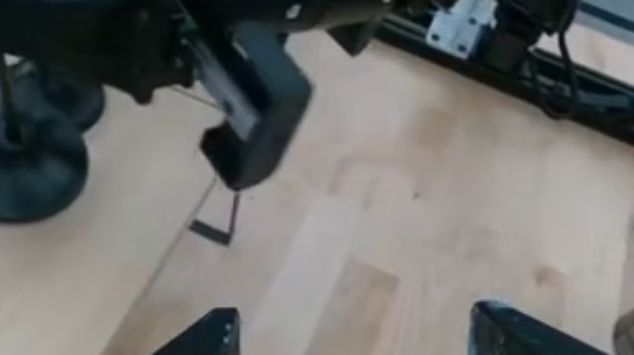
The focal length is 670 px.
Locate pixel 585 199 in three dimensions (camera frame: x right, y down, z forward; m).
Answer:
(0.267, 0.022, 0.678)

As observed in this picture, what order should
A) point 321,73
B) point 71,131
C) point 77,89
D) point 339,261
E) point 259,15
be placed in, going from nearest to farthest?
point 259,15
point 71,131
point 77,89
point 339,261
point 321,73

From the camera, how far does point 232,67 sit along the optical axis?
242 mm

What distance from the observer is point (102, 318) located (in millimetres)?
335

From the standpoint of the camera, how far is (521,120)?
0.731 meters

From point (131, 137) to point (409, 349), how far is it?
0.899 feet

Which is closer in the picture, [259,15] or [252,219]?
[259,15]

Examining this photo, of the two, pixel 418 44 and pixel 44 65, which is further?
pixel 418 44

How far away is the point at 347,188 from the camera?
24.40 inches

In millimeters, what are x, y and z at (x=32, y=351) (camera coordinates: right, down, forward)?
(-140, 85, 316)

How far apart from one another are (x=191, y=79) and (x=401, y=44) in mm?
532

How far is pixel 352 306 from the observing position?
0.542 metres

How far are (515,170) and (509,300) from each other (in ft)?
0.515

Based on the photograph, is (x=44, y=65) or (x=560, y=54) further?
(x=560, y=54)

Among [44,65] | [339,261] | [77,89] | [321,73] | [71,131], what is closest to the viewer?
[44,65]

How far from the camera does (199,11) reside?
0.254 metres

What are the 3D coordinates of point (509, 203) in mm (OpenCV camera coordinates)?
(184, 26, 652)

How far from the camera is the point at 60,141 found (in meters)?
0.347

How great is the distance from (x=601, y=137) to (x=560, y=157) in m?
0.071

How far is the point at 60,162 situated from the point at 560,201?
49.5 centimetres

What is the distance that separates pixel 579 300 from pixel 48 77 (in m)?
0.471

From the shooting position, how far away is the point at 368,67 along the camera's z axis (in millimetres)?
735

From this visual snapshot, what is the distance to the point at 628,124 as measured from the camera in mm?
738
